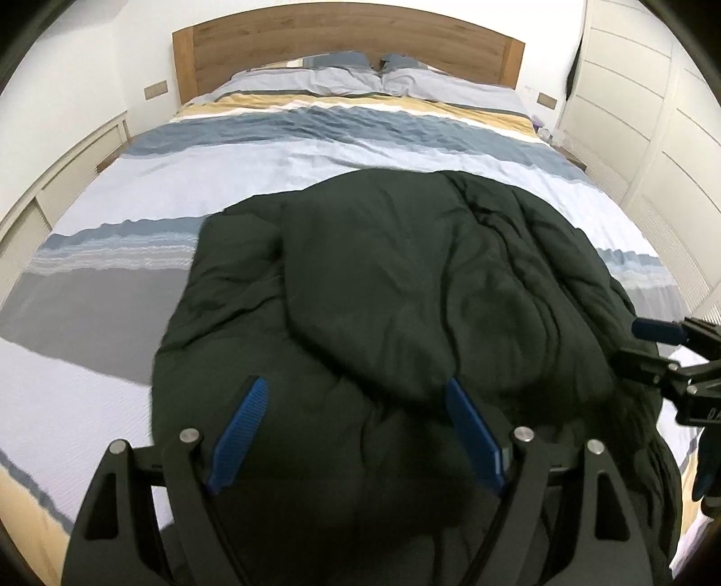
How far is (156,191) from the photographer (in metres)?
0.406

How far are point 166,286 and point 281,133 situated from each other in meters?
0.503

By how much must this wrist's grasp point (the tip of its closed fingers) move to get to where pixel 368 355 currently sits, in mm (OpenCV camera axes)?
(6, -9, 6)

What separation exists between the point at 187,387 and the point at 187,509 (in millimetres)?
124

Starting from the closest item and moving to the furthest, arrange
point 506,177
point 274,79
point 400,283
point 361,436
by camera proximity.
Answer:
point 361,436, point 400,283, point 506,177, point 274,79

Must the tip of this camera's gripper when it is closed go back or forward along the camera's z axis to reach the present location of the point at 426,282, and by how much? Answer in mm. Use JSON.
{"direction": "forward", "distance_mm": 25}

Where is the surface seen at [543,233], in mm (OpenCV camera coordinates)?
(147, -57, 177)

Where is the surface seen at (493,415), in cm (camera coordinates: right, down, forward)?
(4.6, 3.7, 8.0)

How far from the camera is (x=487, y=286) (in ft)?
0.479

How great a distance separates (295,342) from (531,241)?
0.597 feet

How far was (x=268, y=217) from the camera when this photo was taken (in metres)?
0.250

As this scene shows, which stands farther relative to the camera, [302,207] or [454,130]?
[454,130]

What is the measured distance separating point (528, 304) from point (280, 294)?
0.158 m

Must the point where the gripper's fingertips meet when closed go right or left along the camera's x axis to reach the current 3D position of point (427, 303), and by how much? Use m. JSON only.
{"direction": "right", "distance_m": 0.038}

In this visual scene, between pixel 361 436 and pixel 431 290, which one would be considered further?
pixel 431 290

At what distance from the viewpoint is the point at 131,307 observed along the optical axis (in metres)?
0.250

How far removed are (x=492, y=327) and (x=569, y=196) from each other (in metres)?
0.663

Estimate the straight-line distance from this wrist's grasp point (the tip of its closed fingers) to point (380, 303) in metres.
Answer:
0.041

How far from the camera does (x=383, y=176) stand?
20.3 centimetres

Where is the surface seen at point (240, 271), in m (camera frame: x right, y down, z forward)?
(-0.092, -0.027, 0.204)

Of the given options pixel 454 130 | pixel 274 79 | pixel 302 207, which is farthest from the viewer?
pixel 274 79

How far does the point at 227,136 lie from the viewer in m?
0.570

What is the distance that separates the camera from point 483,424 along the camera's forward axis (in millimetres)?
77

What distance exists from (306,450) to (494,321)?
119 millimetres

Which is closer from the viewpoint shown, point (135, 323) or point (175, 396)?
point (175, 396)

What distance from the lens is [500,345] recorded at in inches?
5.12

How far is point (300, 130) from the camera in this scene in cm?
58.2
